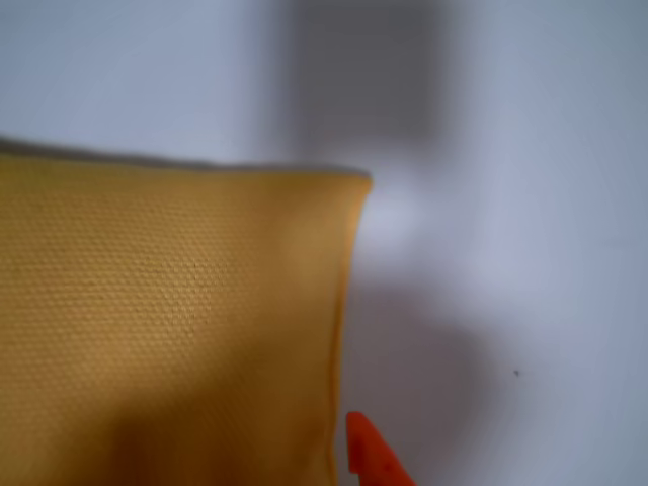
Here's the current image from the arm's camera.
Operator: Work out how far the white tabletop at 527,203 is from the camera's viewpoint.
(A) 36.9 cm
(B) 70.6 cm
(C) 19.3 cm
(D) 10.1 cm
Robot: (D) 10.1 cm
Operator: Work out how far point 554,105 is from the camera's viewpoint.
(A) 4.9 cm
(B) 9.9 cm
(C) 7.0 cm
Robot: (B) 9.9 cm
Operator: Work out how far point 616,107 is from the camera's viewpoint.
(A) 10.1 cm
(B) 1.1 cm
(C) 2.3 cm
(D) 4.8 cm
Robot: (A) 10.1 cm
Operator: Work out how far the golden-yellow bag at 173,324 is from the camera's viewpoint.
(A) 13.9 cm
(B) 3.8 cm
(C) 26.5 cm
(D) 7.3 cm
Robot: (D) 7.3 cm
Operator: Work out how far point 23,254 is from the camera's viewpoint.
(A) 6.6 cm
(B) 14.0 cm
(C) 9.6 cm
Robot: (A) 6.6 cm
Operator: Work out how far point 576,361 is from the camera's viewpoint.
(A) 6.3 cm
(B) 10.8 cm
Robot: (B) 10.8 cm
